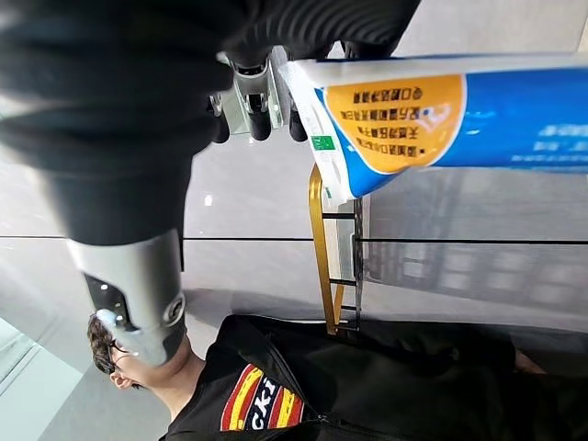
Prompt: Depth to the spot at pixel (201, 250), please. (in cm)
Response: 54.3 cm

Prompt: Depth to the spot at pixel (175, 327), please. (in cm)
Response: 11.9 cm

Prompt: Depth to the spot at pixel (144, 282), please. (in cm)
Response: 8.9 cm

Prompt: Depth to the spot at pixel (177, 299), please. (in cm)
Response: 11.3 cm

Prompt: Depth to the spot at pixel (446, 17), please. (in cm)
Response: 27.3 cm

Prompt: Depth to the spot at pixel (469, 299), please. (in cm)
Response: 43.0 cm

